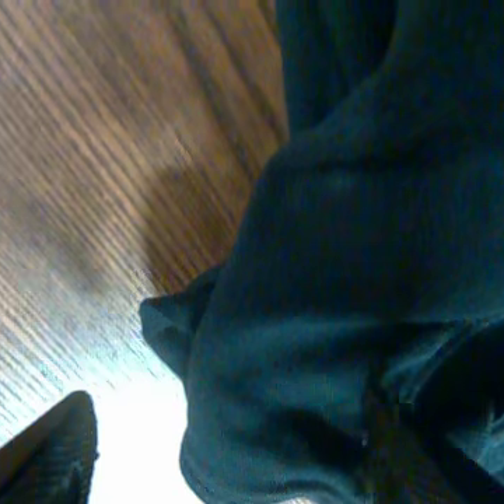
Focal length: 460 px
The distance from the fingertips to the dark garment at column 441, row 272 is 2.1 inches.
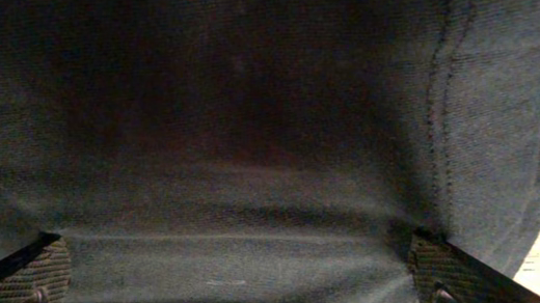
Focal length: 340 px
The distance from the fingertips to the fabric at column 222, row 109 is 1.7 inches.
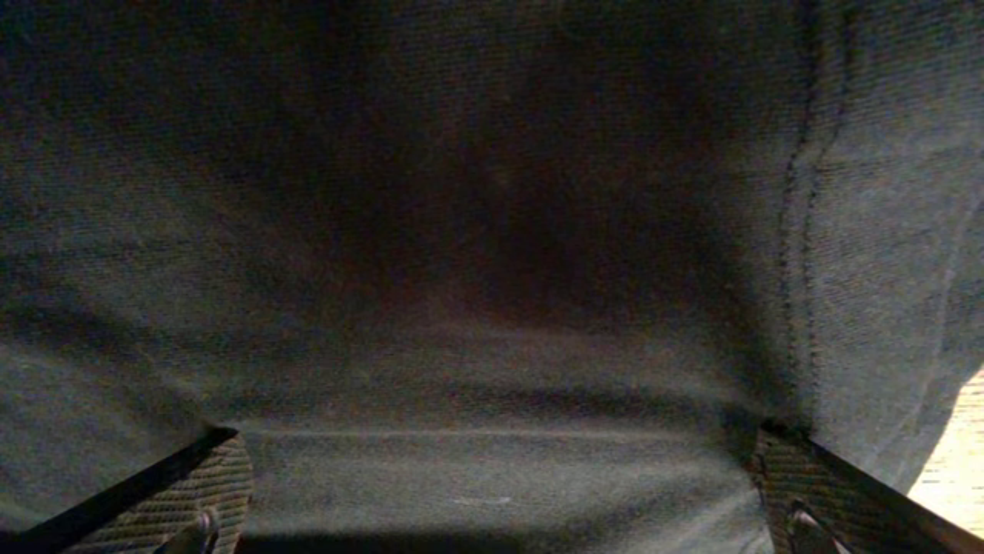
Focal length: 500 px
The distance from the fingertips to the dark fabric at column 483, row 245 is 1.7 inches.
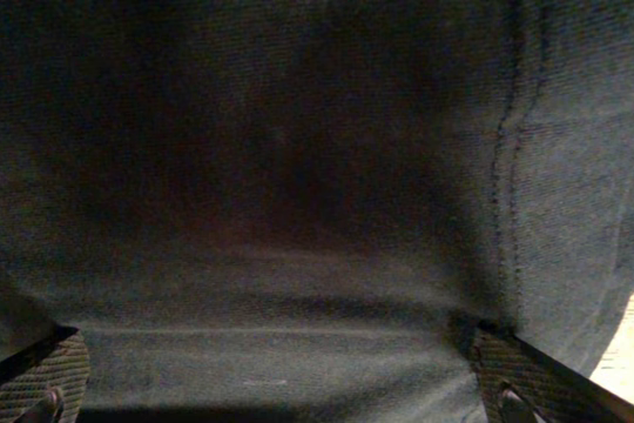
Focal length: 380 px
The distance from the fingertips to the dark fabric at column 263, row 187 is 1.7 inches.
